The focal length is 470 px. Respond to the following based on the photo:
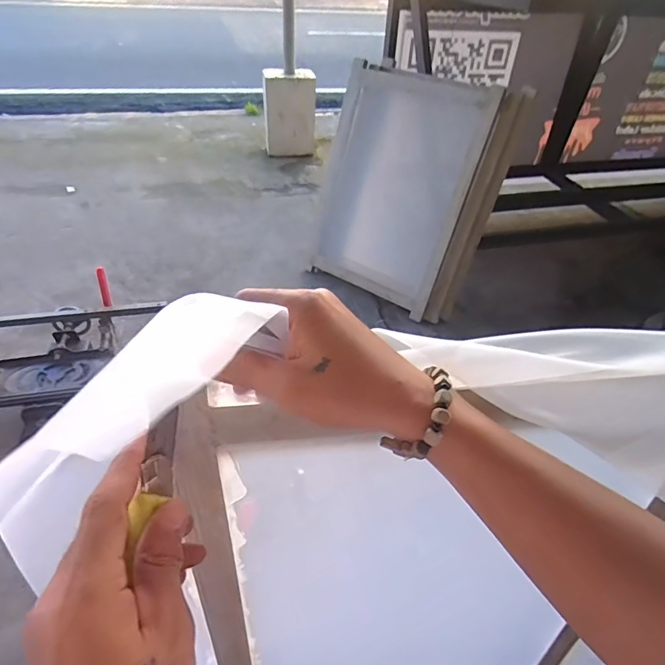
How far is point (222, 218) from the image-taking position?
2.021 m

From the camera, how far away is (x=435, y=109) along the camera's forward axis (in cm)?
138.1

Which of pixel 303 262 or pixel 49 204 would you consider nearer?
pixel 303 262

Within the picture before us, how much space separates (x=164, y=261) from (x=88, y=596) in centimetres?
164.1

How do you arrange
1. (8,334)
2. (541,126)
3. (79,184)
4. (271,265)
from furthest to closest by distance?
(79,184), (541,126), (271,265), (8,334)

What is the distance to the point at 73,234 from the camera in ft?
6.283

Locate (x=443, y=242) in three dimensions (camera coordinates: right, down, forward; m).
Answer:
(0.336, -0.271, 1.406)

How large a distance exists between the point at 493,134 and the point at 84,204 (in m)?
1.836

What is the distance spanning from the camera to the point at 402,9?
5.194 feet

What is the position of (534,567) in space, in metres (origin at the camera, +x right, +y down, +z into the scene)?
(0.119, 0.138, 0.274)

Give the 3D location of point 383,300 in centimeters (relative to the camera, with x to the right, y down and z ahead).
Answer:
(17.7, -11.1, 161.2)

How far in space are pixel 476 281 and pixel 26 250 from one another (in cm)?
175.3

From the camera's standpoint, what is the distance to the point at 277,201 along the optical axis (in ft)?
7.333

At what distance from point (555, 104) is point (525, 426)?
2.182 meters

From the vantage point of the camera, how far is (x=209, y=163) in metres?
2.610

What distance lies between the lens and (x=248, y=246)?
1.802 meters

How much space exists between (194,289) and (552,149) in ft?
5.772

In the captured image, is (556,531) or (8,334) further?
(8,334)

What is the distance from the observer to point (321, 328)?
0.871ft

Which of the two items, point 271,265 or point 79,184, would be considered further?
point 79,184

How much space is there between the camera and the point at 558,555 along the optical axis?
0.844 ft

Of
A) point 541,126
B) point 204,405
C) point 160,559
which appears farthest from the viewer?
point 541,126

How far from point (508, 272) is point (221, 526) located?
153.3cm
